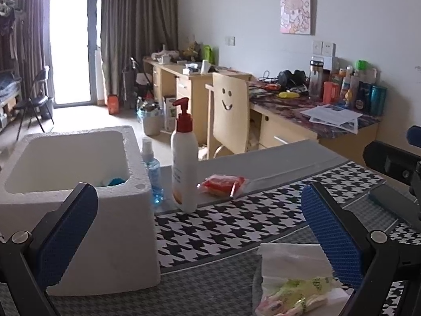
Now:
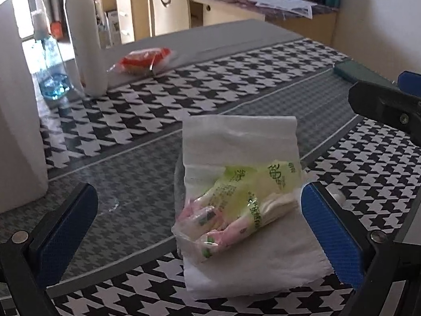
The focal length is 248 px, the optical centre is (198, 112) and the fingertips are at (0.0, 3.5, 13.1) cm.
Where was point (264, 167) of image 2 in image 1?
[310, 279]
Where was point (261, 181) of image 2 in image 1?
[308, 288]
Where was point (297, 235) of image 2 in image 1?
out of view
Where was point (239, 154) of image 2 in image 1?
[295, 270]
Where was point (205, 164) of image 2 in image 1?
[275, 276]
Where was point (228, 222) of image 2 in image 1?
[287, 309]
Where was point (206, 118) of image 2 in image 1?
[277, 246]
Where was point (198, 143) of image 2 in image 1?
[271, 263]
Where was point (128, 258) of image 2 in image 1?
out of view
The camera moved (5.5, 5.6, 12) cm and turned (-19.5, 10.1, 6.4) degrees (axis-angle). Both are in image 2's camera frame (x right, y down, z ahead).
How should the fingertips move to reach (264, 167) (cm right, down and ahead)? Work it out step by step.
Same point in image 1: (310, 279)
Lens distortion: too large to triangulate
Depth by eye ~ 16.9 cm
Right of the camera ~ 4.7 cm
Down from the camera ~ 3.9 cm
Offset = (right, down, depth) - fingertips = (4.7, 3.9, 16.9) - (0.0, 3.5, 13.1) = (4.7, 0.4, 3.8) cm
Between the fingers? no
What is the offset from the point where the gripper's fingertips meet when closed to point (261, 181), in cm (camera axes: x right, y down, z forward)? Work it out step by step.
Same point in image 1: (308, 288)
Lens distortion: too large to triangulate
Depth by eye ~ 15.8 cm
Right of the camera ~ 4.2 cm
Down from the camera ~ 4.6 cm
Offset = (right, down, depth) - fingertips = (4.2, 4.6, 15.8) - (0.0, 3.5, 13.1) = (4.2, 1.1, 2.7) cm
Between the fingers? no
